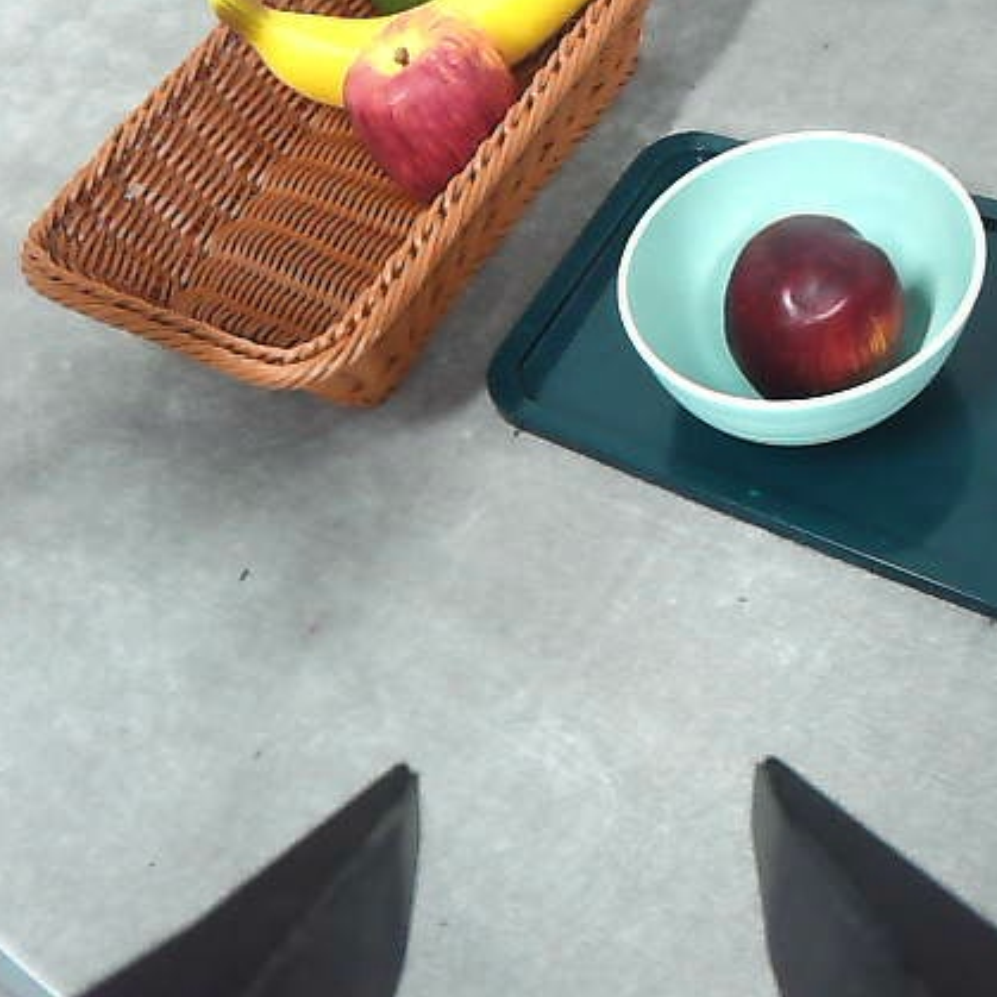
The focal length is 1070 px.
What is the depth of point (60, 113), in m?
0.625
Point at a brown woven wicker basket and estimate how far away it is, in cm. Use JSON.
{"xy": [231, 231], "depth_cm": 51.7}
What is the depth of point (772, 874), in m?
0.109
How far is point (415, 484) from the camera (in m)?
0.430
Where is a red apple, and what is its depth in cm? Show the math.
Pixel: (812, 293)
Opposite edges: (726, 325), (899, 282)
Span in the image = √((899 - 726)² + (325 - 282)²) = 178 px
Physical span ≈ 5.9 cm
Distance from the camera = focal length × physical span / span in the image = 1070 × 5.9 / 178 = 35.5 cm
